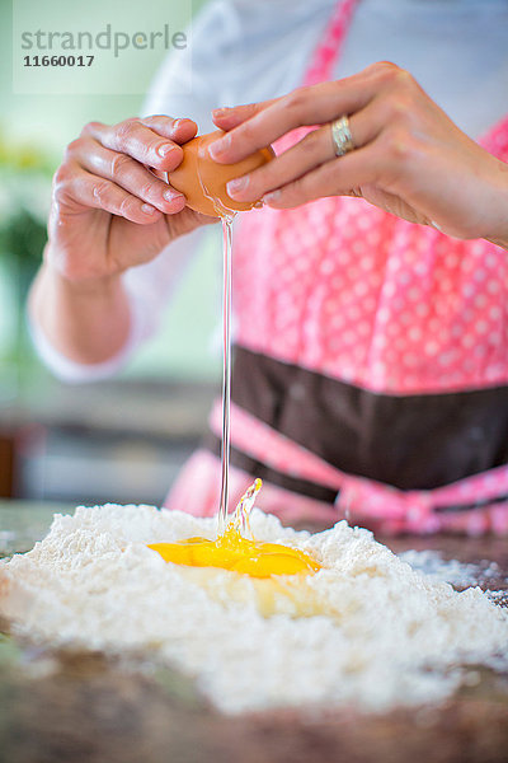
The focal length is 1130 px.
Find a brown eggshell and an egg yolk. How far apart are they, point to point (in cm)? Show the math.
Brown eggshell: pixel (212, 176), depth: about 52.6 cm
Egg yolk: pixel (239, 551), depth: about 52.4 cm
Gap in the image plane: about 17.5 cm
Depth gap = 52.6 - 52.4 = 0.2 cm
Total distance = sqrt(gap in the image plane^2 + depth gap^2) = sqrt(17.5^2 + 0.2^2) = 17.5 cm
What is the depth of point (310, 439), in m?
0.732
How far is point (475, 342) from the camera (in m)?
0.723
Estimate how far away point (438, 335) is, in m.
0.724
